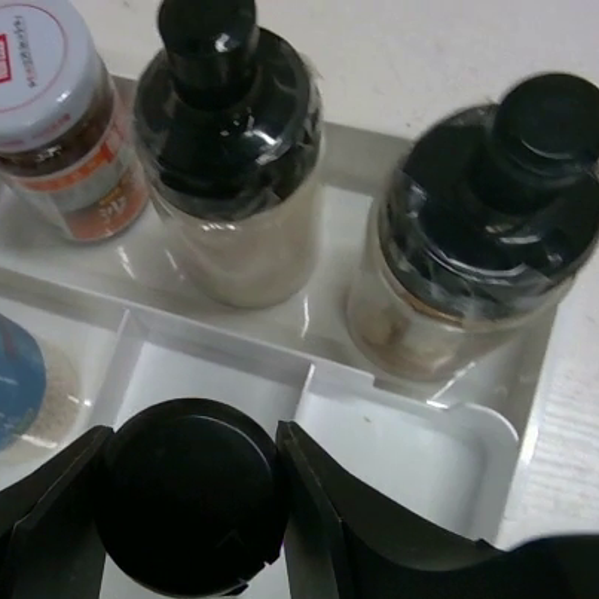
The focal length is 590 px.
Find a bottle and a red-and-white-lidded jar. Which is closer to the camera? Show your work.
Bottle: at (186, 476), depth ~ 12.2 cm
Red-and-white-lidded jar: at (21, 67), depth ~ 20.5 cm
Compare the depths: 12.2 < 20.5
Closer: bottle
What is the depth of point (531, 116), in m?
0.125
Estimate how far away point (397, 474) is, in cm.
24.5
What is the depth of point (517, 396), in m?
0.230
